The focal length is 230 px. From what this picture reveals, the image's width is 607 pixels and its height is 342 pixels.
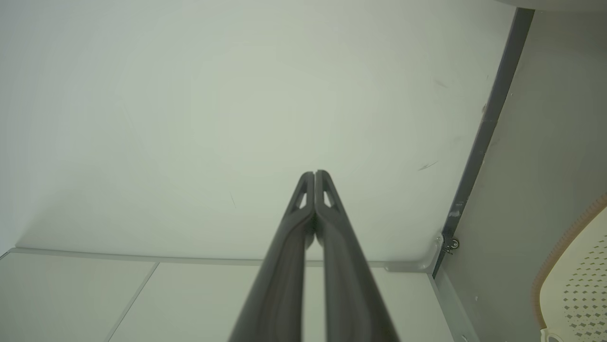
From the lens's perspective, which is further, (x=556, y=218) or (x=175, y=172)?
(x=175, y=172)

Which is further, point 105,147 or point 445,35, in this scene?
point 105,147

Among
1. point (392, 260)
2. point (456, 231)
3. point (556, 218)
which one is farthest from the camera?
point (392, 260)

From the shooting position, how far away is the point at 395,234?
3.384 ft

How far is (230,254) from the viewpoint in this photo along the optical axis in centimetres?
111.5

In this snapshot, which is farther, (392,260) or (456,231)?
(392,260)

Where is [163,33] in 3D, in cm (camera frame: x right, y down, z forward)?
(-36.7, -40.7, 60.4)

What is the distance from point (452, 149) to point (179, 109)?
0.90 metres

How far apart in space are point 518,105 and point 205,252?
4.226ft

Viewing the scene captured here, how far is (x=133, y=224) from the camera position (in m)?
1.02

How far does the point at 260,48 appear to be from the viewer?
24.73 inches

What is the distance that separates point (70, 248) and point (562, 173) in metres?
1.91

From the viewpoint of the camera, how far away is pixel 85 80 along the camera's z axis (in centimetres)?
67.0

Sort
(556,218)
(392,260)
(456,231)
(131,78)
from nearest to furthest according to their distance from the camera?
(556,218), (131,78), (456,231), (392,260)

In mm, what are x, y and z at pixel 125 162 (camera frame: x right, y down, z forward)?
(-642, -95, 837)

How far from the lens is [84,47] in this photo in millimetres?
619

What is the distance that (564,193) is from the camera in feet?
1.70

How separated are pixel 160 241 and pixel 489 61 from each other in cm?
140.0

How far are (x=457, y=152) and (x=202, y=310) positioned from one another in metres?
1.11

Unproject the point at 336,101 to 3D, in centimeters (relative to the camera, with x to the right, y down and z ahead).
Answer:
(9.9, -26.4, 71.0)

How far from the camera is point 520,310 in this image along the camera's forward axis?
64.5 centimetres

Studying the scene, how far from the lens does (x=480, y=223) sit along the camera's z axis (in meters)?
0.82

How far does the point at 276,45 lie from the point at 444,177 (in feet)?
2.35
